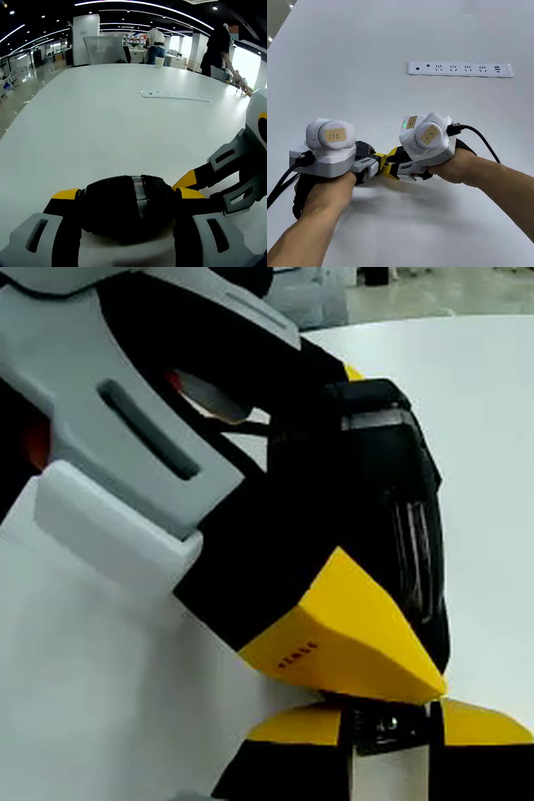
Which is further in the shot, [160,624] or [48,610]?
[48,610]

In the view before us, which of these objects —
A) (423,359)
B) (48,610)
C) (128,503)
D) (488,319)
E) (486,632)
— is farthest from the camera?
(488,319)

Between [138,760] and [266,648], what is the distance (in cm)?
10.0

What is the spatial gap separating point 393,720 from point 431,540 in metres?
0.06

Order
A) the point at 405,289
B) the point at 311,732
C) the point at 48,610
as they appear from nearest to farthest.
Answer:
the point at 311,732, the point at 48,610, the point at 405,289

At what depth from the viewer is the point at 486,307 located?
2.51 m

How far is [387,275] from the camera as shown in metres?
3.23

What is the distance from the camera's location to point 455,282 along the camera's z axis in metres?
3.11

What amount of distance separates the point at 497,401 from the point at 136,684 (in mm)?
271

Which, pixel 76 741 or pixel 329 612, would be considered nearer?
pixel 329 612

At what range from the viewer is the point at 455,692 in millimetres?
126

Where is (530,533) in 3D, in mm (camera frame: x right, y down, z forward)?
(117, 1, 162)

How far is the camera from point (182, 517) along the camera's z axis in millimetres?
72

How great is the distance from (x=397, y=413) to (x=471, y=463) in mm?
137

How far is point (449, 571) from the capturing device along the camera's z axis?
0.531ft

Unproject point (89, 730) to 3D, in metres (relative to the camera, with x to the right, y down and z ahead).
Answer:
(-0.079, 0.080, 0.151)

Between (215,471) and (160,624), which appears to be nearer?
(215,471)

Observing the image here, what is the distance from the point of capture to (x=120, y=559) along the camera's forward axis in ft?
0.23

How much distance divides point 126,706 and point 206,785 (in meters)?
0.05

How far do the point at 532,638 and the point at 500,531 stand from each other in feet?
0.19

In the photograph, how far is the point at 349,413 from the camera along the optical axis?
0.10 metres

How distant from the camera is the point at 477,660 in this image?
0.431 ft

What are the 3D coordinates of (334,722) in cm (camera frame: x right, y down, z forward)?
(1.4, 4.6, 9.5)
